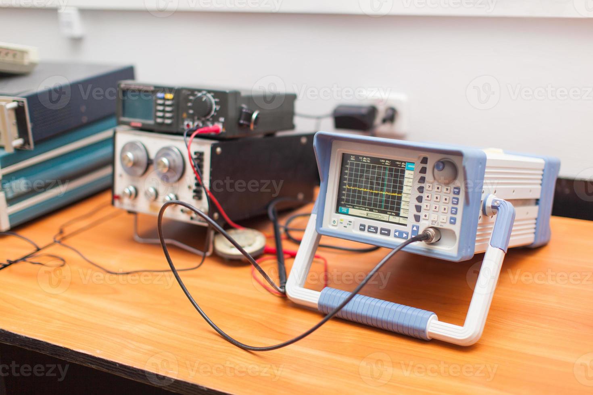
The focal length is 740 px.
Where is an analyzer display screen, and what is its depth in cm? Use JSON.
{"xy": [374, 188], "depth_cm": 109.5}
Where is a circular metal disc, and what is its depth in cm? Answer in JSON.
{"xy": [243, 240], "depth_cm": 131.3}
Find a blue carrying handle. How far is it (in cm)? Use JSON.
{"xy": [376, 313], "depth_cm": 105.5}
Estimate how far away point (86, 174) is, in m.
1.583
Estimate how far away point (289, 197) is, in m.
1.512
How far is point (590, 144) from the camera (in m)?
1.468
